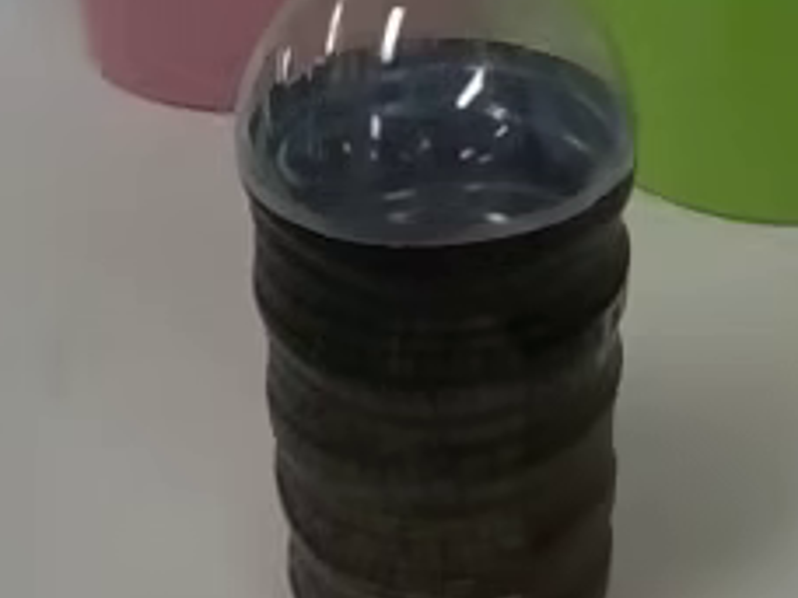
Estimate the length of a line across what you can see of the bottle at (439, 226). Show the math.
Physical size: about 6.3 cm
Opposite edges: (255, 248), (627, 205)
Apparent size = sqrt((627 - 255)^2 + (248 - 205)^2) = 374 px
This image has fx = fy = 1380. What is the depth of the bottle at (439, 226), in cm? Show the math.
Distance = focal length * physical size / apparent size = 1380 * 6.3 / 374 = 23.2 cm
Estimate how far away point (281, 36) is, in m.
0.225
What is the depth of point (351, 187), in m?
0.214
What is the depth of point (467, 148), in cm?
21.4
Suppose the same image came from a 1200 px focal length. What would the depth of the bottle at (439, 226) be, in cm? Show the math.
Distance = focal length * physical size / apparent size = 1200 * 6.3 / 374 = 20.2 cm
